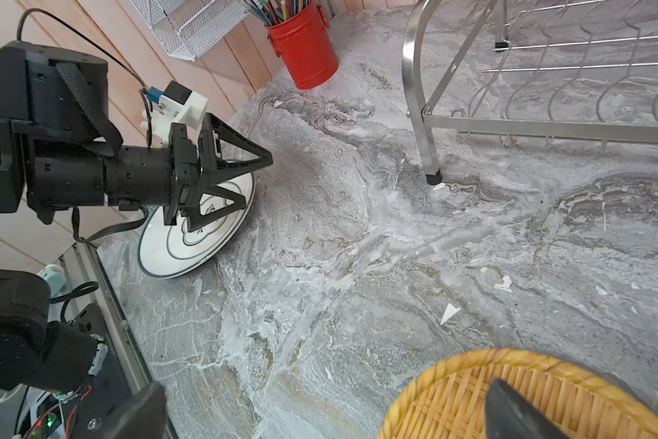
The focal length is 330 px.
### Measure the sideways offset of the yellow woven plate at pixel (436, 432) from the jaws. Answer in centimeters.
Right: 7.5 centimetres.

### With 5.3 centimetres more along my pointing direction, would I still be short of the yellow woven plate at pixel (436, 432)?
Yes.

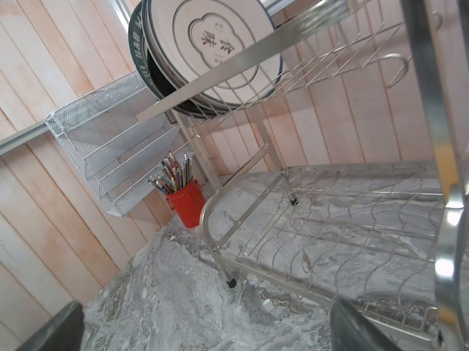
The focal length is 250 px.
### Measure the sideways offset of the dish rack at pixel (449, 183) from the jaws. Answer in centimeters.
Right: 19.4 centimetres.

### With 27 centimetres more along my pointing direction, would I still be short of the dish rack at pixel (449, 183)?
No.

